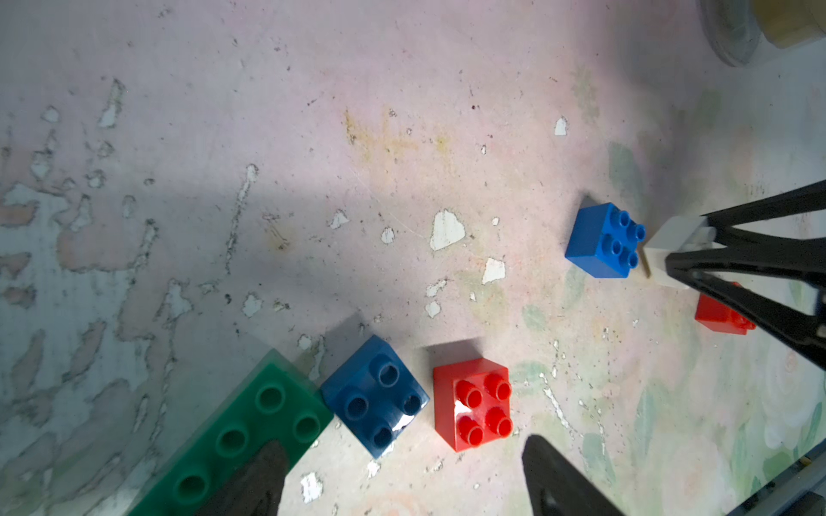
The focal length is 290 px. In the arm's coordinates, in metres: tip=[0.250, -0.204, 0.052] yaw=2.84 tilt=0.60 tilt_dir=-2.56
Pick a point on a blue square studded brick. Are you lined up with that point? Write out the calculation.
Blue square studded brick: at (374, 394)
Spot straight below the gripper: (383, 412)
Offset right in the picture ≈ -0.003 m
Offset up in the picture ≈ 0.006 m
Picture right, in the arm's axes = (cos(yaw), sin(yaw)) = (cos(2.84), sin(2.84)) = (-0.955, 0.297)
Picture up, in the arm's axes = (-sin(yaw), cos(yaw)) = (-0.297, -0.955)
Move = offset right × picture right + offset up × picture up = -0.003 × (-0.955, 0.297) + 0.006 × (-0.297, -0.955) = (0.001, -0.007) m
New position = tip + move = (0.250, -0.204) + (0.001, -0.007) = (0.251, -0.211) m
Length of the move = √(0.001² + (-0.007)²) = 0.007 m
Lined up (within 0.02 m)? 0.007 < 0.02, so yes
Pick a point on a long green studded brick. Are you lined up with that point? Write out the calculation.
Long green studded brick: at (271, 409)
Spot straight below the gripper: (383, 412)
Offset right in the picture ≈ -0.040 m
Offset up in the picture ≈ 0.010 m
Picture right, in the arm's axes = (cos(yaw), sin(yaw)) = (cos(2.84), sin(2.84)) = (-0.955, 0.297)
Picture up, in the arm's axes = (-sin(yaw), cos(yaw)) = (-0.297, -0.955)
Move = offset right × picture right + offset up × picture up = -0.040 × (-0.955, 0.297) + 0.010 × (-0.297, -0.955) = (0.035, -0.021) m
New position = tip + move = (0.250, -0.204) + (0.035, -0.021) = (0.285, -0.225) m
Length of the move = √(0.035² + (-0.021)²) = 0.041 m
Lined up (within 0.02 m)? 0.041 ≥ 0.02, so no
